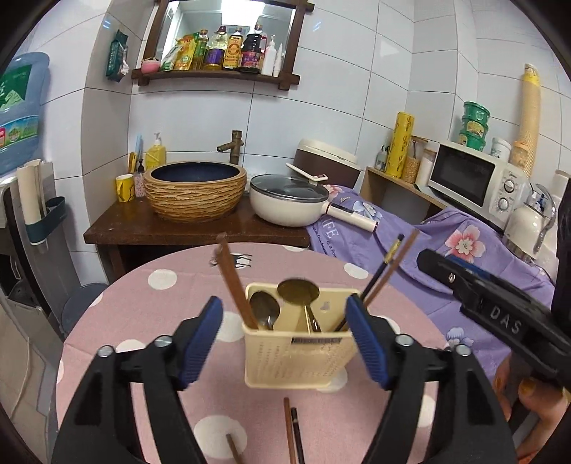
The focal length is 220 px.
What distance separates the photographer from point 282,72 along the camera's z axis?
0.77m

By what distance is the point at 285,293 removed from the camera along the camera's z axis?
0.806 ft

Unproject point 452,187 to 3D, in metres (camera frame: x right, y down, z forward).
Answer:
(0.717, -0.223, 0.717)

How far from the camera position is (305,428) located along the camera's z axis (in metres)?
0.22

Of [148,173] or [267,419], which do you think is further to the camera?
[148,173]

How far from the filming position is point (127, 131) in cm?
73.1

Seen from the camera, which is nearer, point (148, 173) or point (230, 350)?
point (230, 350)

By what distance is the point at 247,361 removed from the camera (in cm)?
22.7

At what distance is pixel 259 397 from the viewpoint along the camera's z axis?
0.25 m

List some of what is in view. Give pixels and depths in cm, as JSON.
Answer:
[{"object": "cream utensil basket", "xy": [298, 361], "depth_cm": 22.5}, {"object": "pink dotted tabletop", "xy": [156, 306], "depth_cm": 36.0}]

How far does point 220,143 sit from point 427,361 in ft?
3.44

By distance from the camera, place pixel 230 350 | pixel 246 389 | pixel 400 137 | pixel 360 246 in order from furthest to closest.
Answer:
pixel 400 137
pixel 360 246
pixel 230 350
pixel 246 389

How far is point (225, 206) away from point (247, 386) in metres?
0.55

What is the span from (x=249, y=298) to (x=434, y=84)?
134.8 centimetres

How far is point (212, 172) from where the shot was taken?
2.821 feet

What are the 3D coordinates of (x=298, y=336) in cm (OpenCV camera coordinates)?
(1.3, 9.3, 19.6)

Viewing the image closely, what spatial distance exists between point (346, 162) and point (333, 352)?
83.4cm

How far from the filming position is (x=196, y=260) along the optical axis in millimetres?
509
